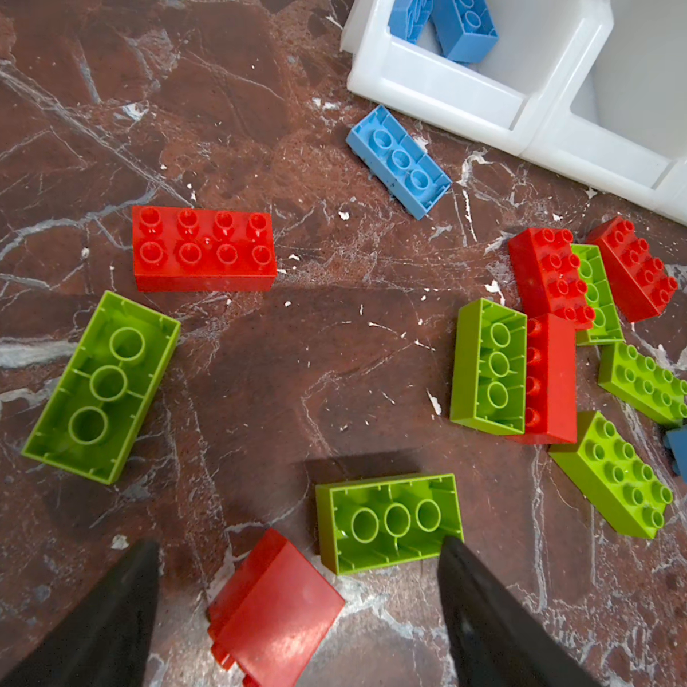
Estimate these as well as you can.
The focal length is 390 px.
Question: Sweeping the green brick located at [83, 435] farther from the red lego located at [274, 609]: fingers go on which side of the green brick located at [83, 435], left or right, in the camera view?
Answer: Right

Question: In a depth map from this camera where larger values mean farther, would the lime green lego located at [603, 466] have a larger value than the green brick located at [83, 435]?
Answer: Yes

Question: If you were moving the green brick located at [83, 435] instead, would you move it right or left, as the camera sees it, to put it dead centre?
Answer: Right

Question: If the arm drove the camera straight at either of the red lego located at [274, 609] or the lime green lego located at [603, 466] at the same speed, which would leave less time to stop before impact?
Answer: The red lego

Question: Suppose the robot is aiming for the lime green lego located at [603, 466] but is positioned above the red lego located at [274, 609] by mistake. To fix this, should it move right or left?
Answer: Right

Question: Which of the red lego located at [274, 609] or the green brick located at [83, 435] leaves more empty space between itself and the bottom of the image?
Answer: The green brick

